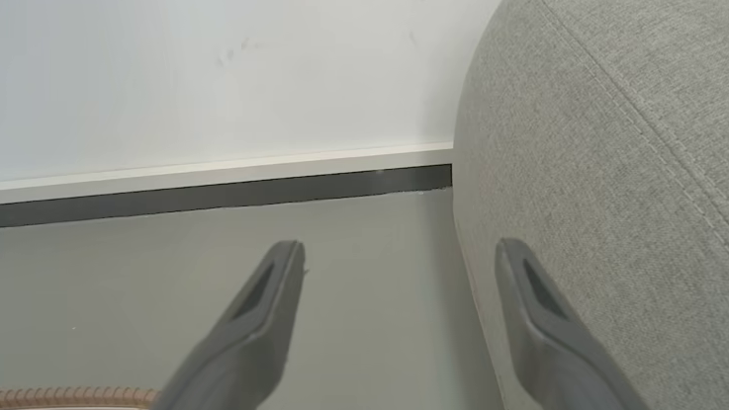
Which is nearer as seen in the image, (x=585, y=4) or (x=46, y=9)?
(x=585, y=4)

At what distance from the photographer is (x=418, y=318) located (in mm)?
476

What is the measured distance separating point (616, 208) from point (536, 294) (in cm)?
11.0

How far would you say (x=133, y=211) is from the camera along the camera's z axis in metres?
0.61

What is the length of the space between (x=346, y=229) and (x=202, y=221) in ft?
0.58

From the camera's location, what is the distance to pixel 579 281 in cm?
18.4

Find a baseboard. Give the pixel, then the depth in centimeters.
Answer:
(108,188), 57.3 centimeters

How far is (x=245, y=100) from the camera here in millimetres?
519

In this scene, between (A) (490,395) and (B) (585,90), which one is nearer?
(B) (585,90)

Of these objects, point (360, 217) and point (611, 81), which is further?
point (360, 217)

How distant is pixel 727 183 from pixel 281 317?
14.5 centimetres

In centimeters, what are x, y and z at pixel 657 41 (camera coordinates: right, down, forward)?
(12.6, -7.1, 19.6)

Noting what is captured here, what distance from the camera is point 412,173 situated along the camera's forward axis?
1.871ft

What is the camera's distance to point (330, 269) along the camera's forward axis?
531mm

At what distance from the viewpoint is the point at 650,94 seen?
0.18 meters

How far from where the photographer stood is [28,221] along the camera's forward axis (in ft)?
2.02

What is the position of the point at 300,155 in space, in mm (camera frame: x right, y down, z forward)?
(-71, -57, 561)

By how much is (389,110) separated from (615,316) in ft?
1.30
